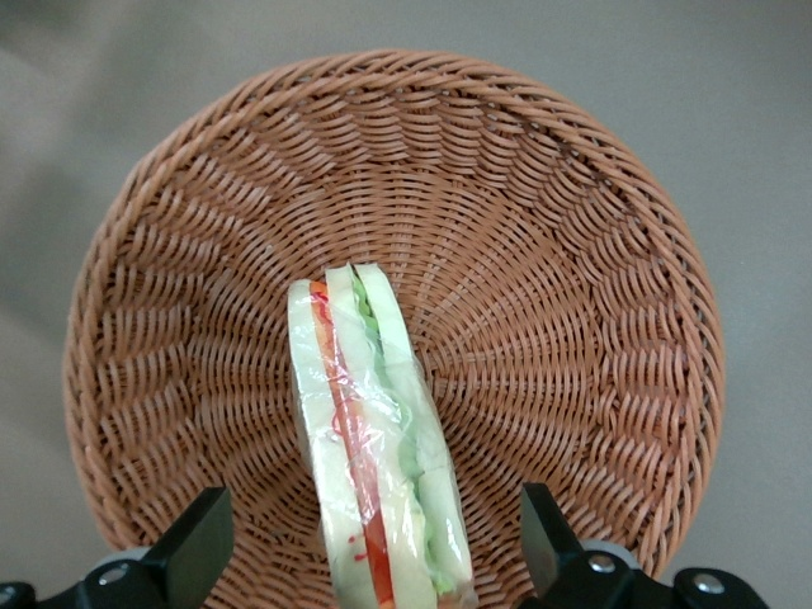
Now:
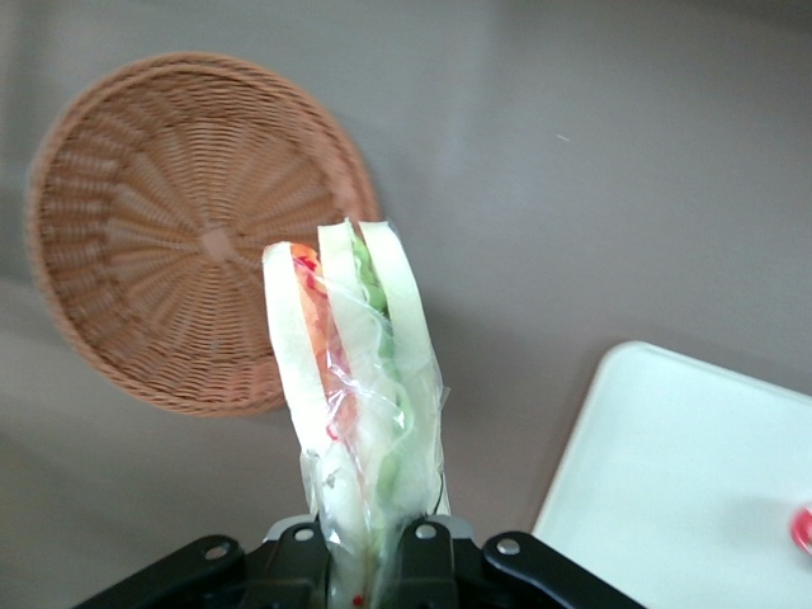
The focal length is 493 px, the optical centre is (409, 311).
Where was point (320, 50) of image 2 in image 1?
[646, 130]
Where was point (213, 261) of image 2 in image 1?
hidden
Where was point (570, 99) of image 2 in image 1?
out of view
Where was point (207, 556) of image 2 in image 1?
on the gripper
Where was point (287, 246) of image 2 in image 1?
moved
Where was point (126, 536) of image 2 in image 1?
out of view
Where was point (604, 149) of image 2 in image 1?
out of view
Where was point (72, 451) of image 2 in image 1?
out of view
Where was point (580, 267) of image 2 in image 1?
out of view
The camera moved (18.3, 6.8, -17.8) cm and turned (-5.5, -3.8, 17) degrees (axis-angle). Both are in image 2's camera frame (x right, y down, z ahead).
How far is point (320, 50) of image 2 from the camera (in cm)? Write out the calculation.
Same point in image 1: (646, 130)
Lens distortion: small
With the camera's turn undone = (646, 130) rotated by (5.5, 3.8, -17) degrees = (623, -5)
Disparity in x = 623 − 320 = 303 px
Pixels from centre = 623 − 409 = 214 px
Depth = (focal length × move right − pixels from centre × move ahead) / disparity = (493 × 18.3 − 214 × (-17.8)) / 303 = (9021.9 − (-3809.2)) / 303 = 12831.1 / 303 = 42.3 cm
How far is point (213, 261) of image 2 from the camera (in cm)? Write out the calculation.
Same point in image 1: hidden, so can't triangulate
Depth by eye ≈ 44.1 cm
